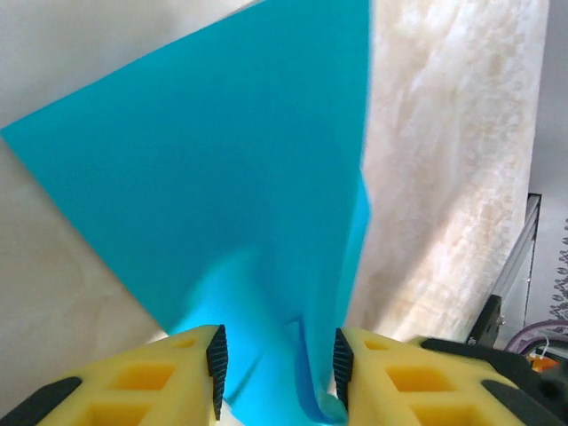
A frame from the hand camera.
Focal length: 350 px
viewer distance to the paper plane at pixel x=231, y=177: 10.6 centimeters.
the spot at x=262, y=20 observed depth: 10.3 centimeters.
farther object (the spot at x=294, y=240 | the spot at x=163, y=161): The spot at x=294, y=240.
the spot at x=98, y=24 distance from lens: 7.3 centimeters.
lens-to-spot at x=33, y=333 distance: 7.6 centimeters.
the spot at x=30, y=290 depth estimate: 7.4 centimeters.
measured depth of the spot at x=132, y=323: 9.2 centimeters.
dist the paper plane at pixel x=231, y=177 to the spot at x=132, y=323: 4.9 centimeters.
